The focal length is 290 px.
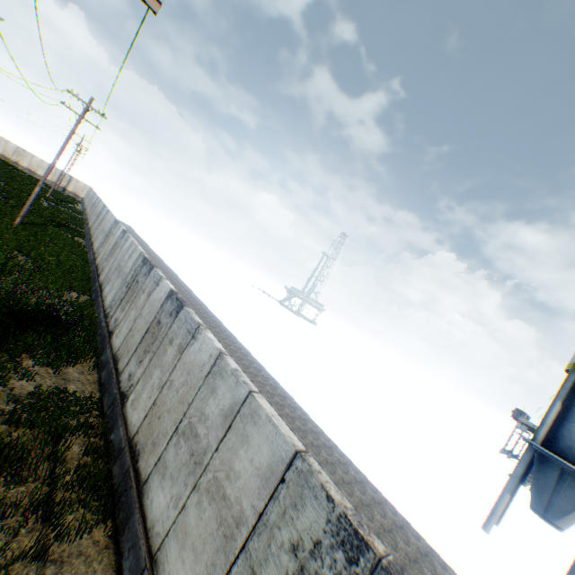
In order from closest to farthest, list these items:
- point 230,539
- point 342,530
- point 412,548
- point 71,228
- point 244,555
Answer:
1. point 342,530
2. point 244,555
3. point 230,539
4. point 412,548
5. point 71,228

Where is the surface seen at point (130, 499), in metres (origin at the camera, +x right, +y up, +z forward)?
(-2.87, -3.88, 5.27)

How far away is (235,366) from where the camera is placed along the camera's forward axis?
16.6 ft

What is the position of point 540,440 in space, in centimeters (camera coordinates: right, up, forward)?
(1296, -785, 1473)

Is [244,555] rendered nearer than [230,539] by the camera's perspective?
Yes

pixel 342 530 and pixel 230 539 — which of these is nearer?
pixel 342 530

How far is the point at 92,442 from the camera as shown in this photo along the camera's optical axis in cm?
635

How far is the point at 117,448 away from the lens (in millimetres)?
6383

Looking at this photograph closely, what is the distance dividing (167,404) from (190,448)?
1330mm

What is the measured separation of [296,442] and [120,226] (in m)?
18.1

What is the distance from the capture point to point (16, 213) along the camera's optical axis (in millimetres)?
20766

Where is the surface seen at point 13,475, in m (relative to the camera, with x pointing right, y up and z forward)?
(-4.77, -3.27, 5.00)

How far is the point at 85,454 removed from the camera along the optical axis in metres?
6.31

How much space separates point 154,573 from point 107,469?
259cm

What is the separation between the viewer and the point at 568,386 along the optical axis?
14781 millimetres

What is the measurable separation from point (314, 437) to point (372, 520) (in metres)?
4.31

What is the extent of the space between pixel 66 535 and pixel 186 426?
245 centimetres

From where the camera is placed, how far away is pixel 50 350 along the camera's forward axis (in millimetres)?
8938

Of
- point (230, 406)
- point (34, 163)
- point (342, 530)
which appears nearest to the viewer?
point (342, 530)

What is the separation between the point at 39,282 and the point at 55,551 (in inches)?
464

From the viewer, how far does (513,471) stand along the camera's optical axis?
48.8ft

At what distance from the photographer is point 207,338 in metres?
5.82

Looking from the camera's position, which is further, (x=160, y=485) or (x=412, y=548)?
(x=412, y=548)
